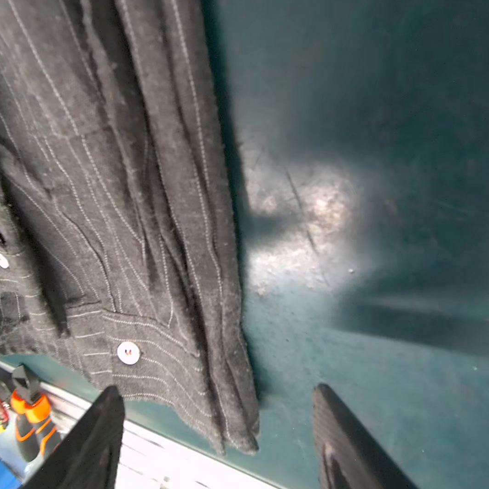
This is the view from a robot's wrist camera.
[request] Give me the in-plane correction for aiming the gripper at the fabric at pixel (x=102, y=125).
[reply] 33 millimeters left and 70 millimeters up to line up with the fabric at pixel (x=102, y=125).
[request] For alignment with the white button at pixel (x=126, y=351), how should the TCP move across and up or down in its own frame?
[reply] The sideways and vertical offset from the gripper's axis to the white button at pixel (x=126, y=351) is 41 millimeters left and 42 millimeters down.
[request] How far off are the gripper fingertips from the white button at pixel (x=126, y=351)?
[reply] About 82 millimeters from the white button at pixel (x=126, y=351).
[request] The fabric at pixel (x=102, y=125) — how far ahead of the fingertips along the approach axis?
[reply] Estimated 43 millimeters.
